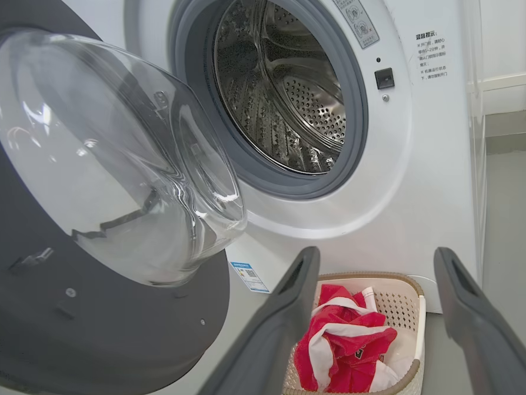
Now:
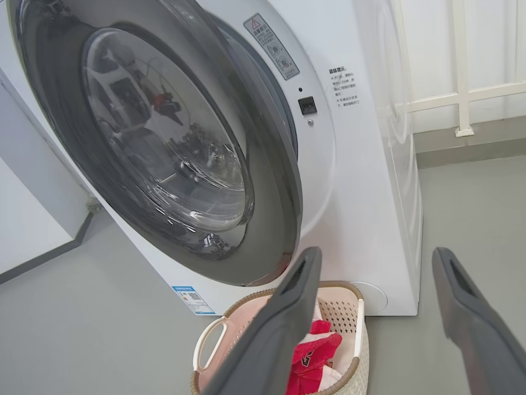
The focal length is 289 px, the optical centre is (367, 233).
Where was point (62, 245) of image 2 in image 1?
[132, 215]
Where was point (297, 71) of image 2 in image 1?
[377, 38]
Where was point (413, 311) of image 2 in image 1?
hidden
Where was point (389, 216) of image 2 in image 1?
[463, 207]
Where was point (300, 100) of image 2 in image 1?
[377, 73]
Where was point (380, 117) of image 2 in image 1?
[467, 92]
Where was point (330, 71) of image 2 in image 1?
[417, 37]
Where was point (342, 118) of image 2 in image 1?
[424, 93]
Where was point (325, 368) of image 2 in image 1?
[378, 363]
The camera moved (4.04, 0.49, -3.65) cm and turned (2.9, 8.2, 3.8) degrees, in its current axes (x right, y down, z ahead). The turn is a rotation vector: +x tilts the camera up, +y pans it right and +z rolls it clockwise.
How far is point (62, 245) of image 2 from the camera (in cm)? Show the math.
In image 1: (132, 215)
Lens distortion: too large to triangulate
Depth: about 144.1 cm
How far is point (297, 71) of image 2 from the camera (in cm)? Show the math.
In image 1: (377, 38)
Lens distortion: small
Without the rotation = (377, 38) rotated by (-2.9, -8.2, -3.8) degrees = (324, 58)
Shift in x = 324 - 297 = 27 px
Pixels from centre = 324 - 367 = -43 px
Depth = (focal length * move right - pixels from centre * move ahead) / shift = (289 * 4.04 - (-43) * (-3.65)) / 27 = (1167.56 - 156.95) / 27 = 1010.61 / 27 = 37.4 cm
